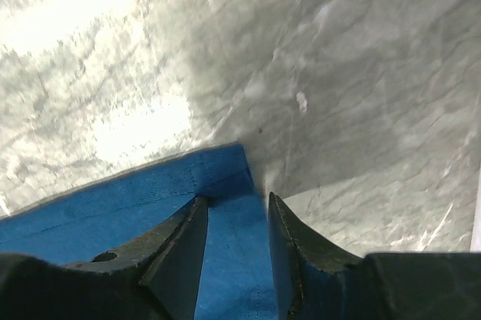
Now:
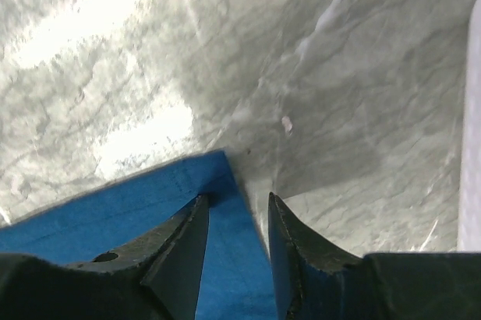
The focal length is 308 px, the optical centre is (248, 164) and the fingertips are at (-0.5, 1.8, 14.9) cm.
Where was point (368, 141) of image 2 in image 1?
[386, 119]
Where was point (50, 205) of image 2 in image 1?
[53, 193]
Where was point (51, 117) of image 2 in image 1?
[50, 93]
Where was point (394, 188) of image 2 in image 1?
[410, 169]
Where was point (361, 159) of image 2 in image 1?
[378, 138]
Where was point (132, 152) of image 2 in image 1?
[137, 131]
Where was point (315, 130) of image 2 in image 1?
[331, 107]
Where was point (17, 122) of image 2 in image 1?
[12, 98]
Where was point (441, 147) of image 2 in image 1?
[462, 126]
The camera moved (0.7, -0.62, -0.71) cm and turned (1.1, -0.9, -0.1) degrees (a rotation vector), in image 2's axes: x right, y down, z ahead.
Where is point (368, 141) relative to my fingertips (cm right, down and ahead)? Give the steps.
Same point in image 1: (386, 119)
Lens distortion: small
Corrected for the turn = (386, 119) rotated by (-1.1, 0.9, 0.1) degrees = (392, 125)
Parallax in x = 392 − 368 = 24 px
Pixels from centre = 392 − 248 = 144 px
Depth = (focal length × move right − pixels from centre × move ahead) ÷ parallax = (308 × 0.7 − 144 × (-0.71)) ÷ 24 = (215.6 − (-102.24)) ÷ 24 = 317.84 ÷ 24 = 13.2 cm
Right of the camera = (x − centre x) × depth ÷ focal length = (368 − 248) × 13.2 ÷ 308 = 5.1 cm
Down from the camera = (y − centre y) × depth ÷ focal length = (141 − 164) × 13.2 ÷ 308 = -1.0 cm
Offset = (right, down, depth) − fingertips = (5.1, -1.0, 13.2) − (-0.5, 1.8, 14.9) = (5.6, -2.8, -1.7) cm
If I closed now, would that point be between the fingertips? no
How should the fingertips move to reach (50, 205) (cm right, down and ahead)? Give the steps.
Same point in image 1: (53, 193)
Lens distortion: small
Corrected for the turn = (53, 193) rotated by (-1.1, 0.9, 0.1) degrees = (59, 198)
Parallax in x = 59 − 50 = 9 px, too small to triangulate
Estimated depth ≈ 16.1 cm
Right of the camera ≈ -10.5 cm
Down from the camera ≈ 2.2 cm
Offset = (right, down, depth) − fingertips = (-10.5, 2.2, 16.1) − (-0.5, 1.8, 14.9) = (-10.0, 0.4, 1.2) cm
If I closed now, would that point be between the fingertips? no
